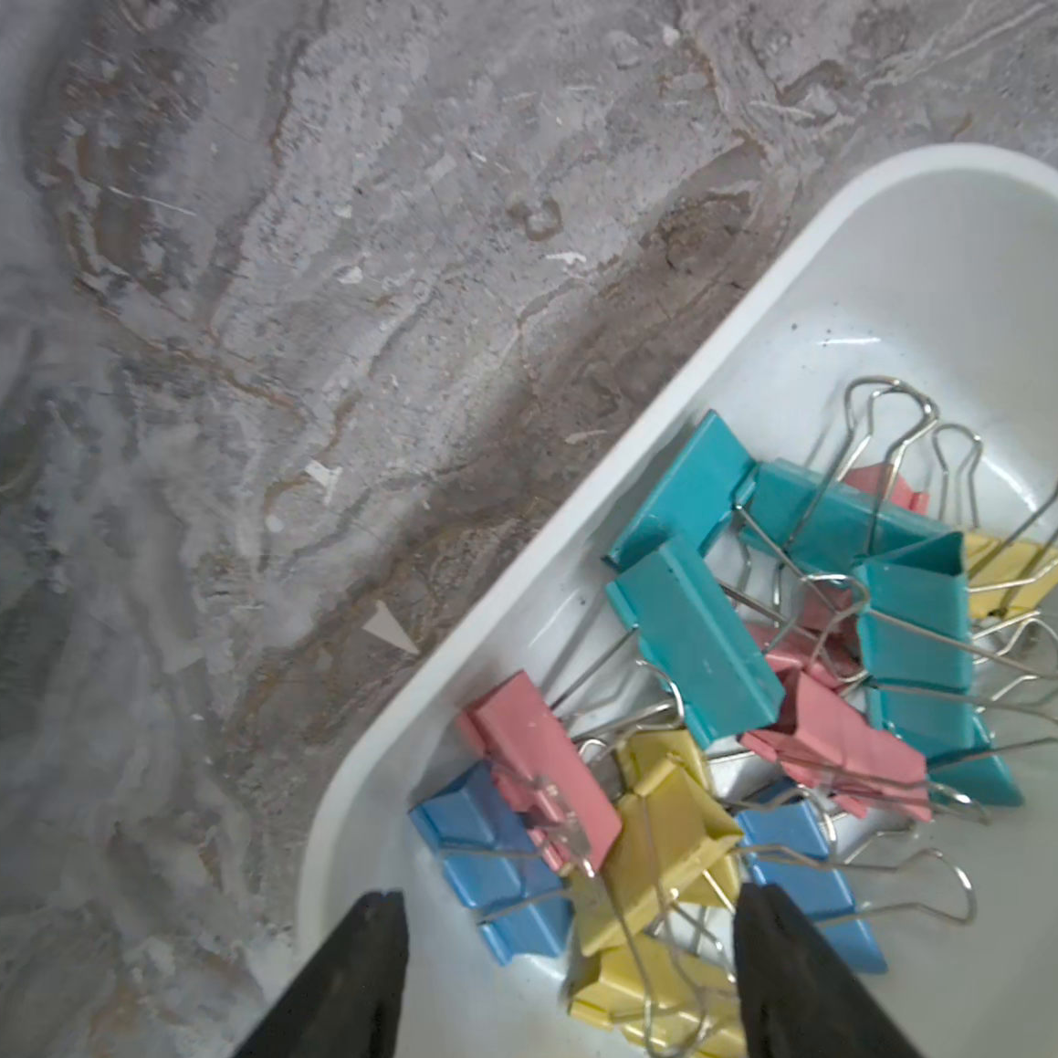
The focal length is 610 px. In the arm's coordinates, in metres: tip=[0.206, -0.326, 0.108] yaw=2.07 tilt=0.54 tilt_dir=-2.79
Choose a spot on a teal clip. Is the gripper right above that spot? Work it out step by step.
Teal clip: pixel (667, 599)
Where the gripper would land: (547, 777)
Offset right in the image ≈ 0.031 m
Offset up in the image ≈ 0.045 m
Image right, in the arm's axes = (cos(yaw), sin(yaw)) = (cos(2.07), sin(2.07)) = (-0.479, 0.878)
Image up, in the arm's axes = (-sin(yaw), cos(yaw)) = (-0.878, -0.479)
Move = offset right · image right + offset up · image up = 0.031 · (-0.479, 0.878) + 0.045 · (-0.878, -0.479) = (-0.054, 0.006) m
New position = tip + move = (0.206, -0.326) + (-0.054, 0.006) = (0.152, -0.320) m
Length of the move = √((-0.054)² + 0.006²) = 0.054 m
Lined up (within 0.02 m)? 0.054 ≥ 0.02, so no
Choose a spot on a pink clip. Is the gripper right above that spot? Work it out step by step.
Pink clip: pixel (508, 724)
Where the gripper would land: (547, 777)
Offset right in the image ≈ -0.011 m
Offset up in the image ≈ 0.013 m
Image right, in the arm's axes = (cos(yaw), sin(yaw)) = (cos(2.07), sin(2.07)) = (-0.479, 0.878)
Image up, in the arm's axes = (-sin(yaw), cos(yaw)) = (-0.878, -0.479)
Move = offset right · image right + offset up · image up = -0.011 · (-0.479, 0.878) + 0.013 · (-0.878, -0.479) = (-0.006, -0.016) m
New position = tip + move = (0.206, -0.326) + (-0.006, -0.016) = (0.200, -0.342) m
Length of the move = √((-0.006)² + (-0.016)²) = 0.017 m
Lined up (within 0.02 m)? 0.017 < 0.02, so yes
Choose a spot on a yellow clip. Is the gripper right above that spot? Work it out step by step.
Yellow clip: pixel (673, 819)
Where the gripper would land: (547, 777)
Offset right in the image ≈ 0.035 m
Offset up in the image ≈ -0.013 m
Image right, in the arm's axes = (cos(yaw), sin(yaw)) = (cos(2.07), sin(2.07)) = (-0.479, 0.878)
Image up, in the arm's axes = (-sin(yaw), cos(yaw)) = (-0.878, -0.479)
Move = offset right · image right + offset up · image up = 0.035 · (-0.479, 0.878) + (-0.013) · (-0.878, -0.479) = (-0.005, 0.037) m
New position = tip + move = (0.206, -0.326) + (-0.005, 0.037) = (0.201, -0.289) m
Length of the move = √((-0.005)² + 0.037²) = 0.037 m
Lined up (within 0.02 m)? 0.037 ≥ 0.02, so no
